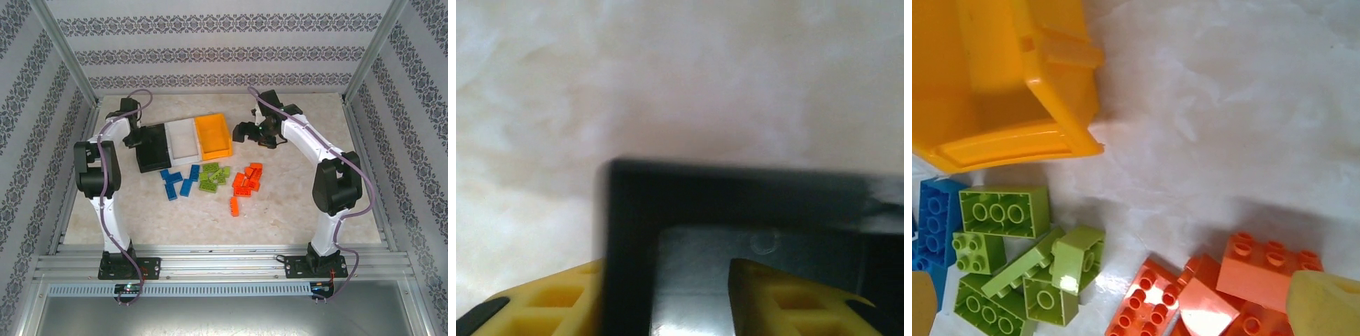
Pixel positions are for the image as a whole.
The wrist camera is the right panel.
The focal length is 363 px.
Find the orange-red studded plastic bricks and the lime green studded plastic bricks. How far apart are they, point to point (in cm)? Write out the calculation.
Orange-red studded plastic bricks: at (1265, 264), depth ≈ 17.6 cm
Lime green studded plastic bricks: at (1004, 211), depth ≈ 24.5 cm
Gap across the image ≈ 14.9 cm
Depth gap = 24.5 - 17.6 = 6.9 cm
Distance = √(gap across the image² + depth gap²) = √(14.9² + 6.9²) = 16.4 cm
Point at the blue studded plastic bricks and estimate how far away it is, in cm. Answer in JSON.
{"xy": [935, 218], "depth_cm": 27.4}
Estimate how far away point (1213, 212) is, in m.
0.210
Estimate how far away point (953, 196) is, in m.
0.267
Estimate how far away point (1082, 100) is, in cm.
20.0
